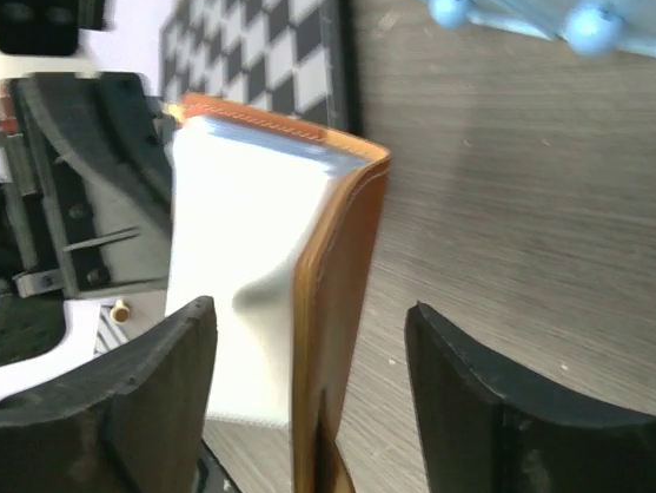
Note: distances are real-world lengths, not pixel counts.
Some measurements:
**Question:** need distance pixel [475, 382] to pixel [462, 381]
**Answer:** 3 mm

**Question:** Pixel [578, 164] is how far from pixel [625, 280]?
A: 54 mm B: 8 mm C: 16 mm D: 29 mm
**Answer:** A

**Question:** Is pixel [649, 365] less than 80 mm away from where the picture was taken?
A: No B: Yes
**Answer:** A

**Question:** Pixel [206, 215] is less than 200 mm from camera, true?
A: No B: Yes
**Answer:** B

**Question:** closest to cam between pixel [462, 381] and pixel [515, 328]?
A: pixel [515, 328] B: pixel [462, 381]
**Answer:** B

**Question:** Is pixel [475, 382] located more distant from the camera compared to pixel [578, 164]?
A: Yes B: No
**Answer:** B

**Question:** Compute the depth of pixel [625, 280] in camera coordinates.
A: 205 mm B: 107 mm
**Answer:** A

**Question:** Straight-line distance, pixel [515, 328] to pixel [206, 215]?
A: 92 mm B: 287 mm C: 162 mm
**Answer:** C

